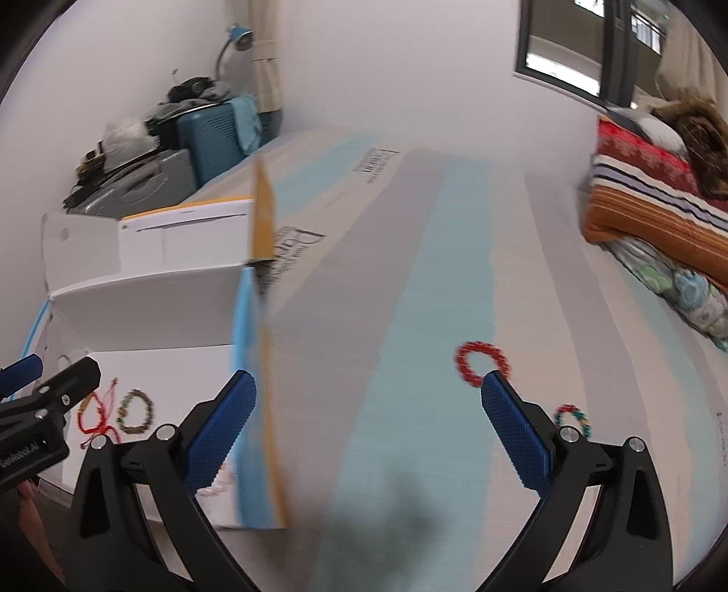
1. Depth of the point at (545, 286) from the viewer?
~47 centimeters
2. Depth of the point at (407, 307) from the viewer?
~40 centimeters
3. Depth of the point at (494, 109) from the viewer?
~82 centimeters
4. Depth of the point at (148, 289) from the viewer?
~24 centimeters
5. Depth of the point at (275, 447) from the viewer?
~24 centimeters
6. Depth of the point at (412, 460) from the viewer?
~24 centimeters
